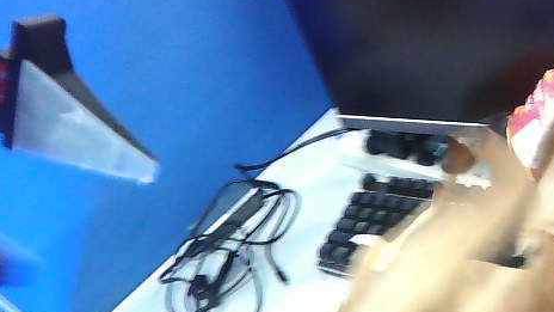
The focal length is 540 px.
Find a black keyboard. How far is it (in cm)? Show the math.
Location: (385, 200)
Endpoints: (317, 262), (408, 178)
Apparent span = sqrt((408 - 317)**2 + (262 - 178)**2) = 124 px
Actual span ~ 14.3 cm
Distance from the camera = focal length * actual span / apparent span = 540 * 14.3 / 124 = 62.3 cm
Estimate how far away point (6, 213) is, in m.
0.630
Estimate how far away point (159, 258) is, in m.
0.781
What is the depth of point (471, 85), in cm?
45.5
